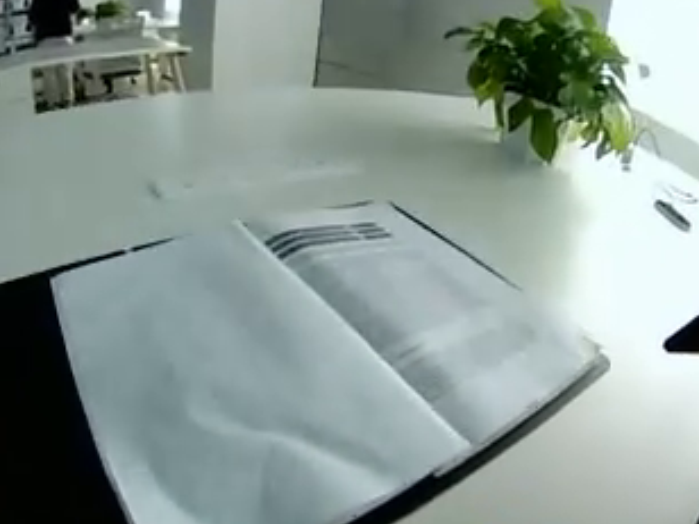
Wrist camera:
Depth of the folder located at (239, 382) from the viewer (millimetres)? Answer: 280 mm
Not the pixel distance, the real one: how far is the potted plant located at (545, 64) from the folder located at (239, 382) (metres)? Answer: 0.81 m
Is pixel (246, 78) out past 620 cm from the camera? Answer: no
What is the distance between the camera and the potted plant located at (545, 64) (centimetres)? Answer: 79 cm
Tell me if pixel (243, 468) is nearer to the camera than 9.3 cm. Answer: no
